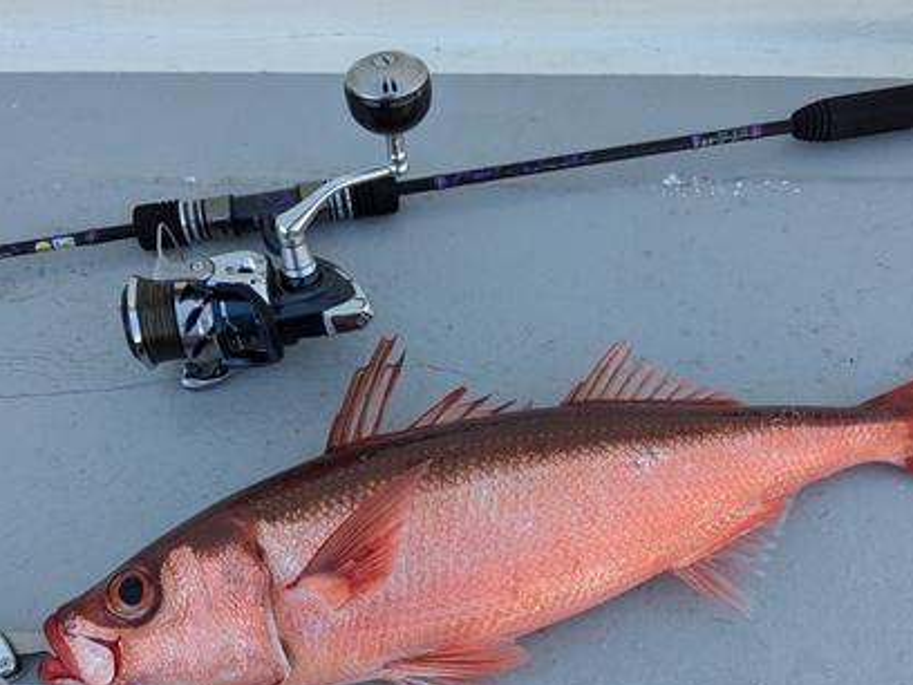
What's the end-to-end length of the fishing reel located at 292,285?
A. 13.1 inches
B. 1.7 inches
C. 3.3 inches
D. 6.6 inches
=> D.
